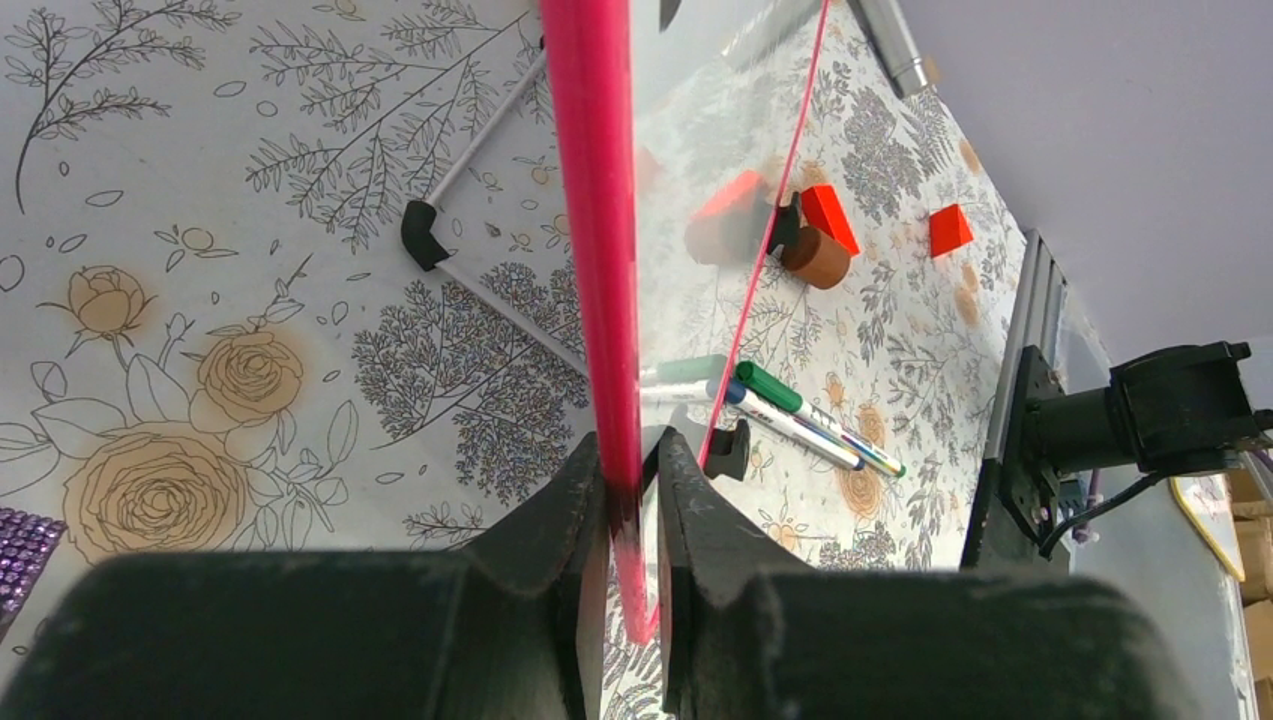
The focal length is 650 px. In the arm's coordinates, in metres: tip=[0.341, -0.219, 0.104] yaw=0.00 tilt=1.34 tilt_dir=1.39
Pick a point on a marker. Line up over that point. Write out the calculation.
Marker: at (766, 386)
Where the gripper would land: (463, 510)
Gap right in the image ≈ 0.146 m
Gap up in the image ≈ 0.077 m
Image right, in the arm's axes = (cos(yaw), sin(yaw)) = (cos(0.00), sin(0.00)) = (1.000, 0.000)
Image up, in the arm's axes = (-sin(yaw), cos(yaw)) = (0.000, 1.000)
Move = gap right × image right + gap up × image up = 0.146 × (1.000, 0.000) + 0.077 × (0.000, 1.000) = (0.146, 0.077) m
New position = tip + move = (0.341, -0.219) + (0.146, 0.077) = (0.487, -0.142) m
Distance to move = √(0.146² + 0.077²) = 0.165 m
Lined up to begin with (within 0.02 m)? 0.165 ≥ 0.02, so no
